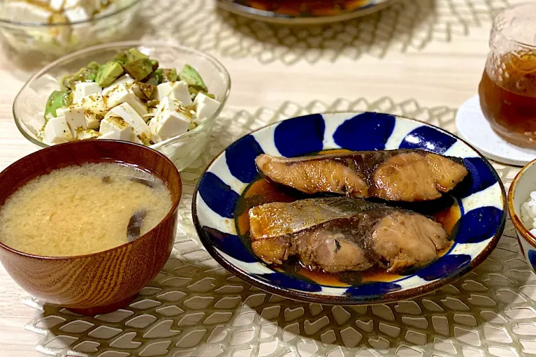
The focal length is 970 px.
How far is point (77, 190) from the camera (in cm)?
59.2
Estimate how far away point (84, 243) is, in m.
0.558
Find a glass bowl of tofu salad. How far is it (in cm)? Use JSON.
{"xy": [126, 97], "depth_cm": 65.9}
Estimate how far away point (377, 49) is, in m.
0.845
